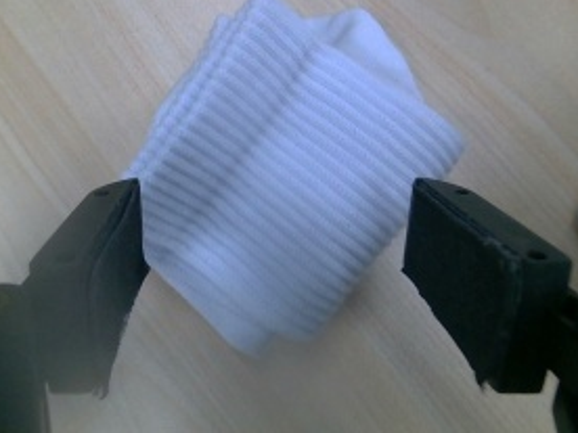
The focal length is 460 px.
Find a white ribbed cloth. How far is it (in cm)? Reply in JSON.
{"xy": [298, 134], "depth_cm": 12.7}
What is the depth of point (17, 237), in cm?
16.4
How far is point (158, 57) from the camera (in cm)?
16.6
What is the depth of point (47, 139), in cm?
16.7
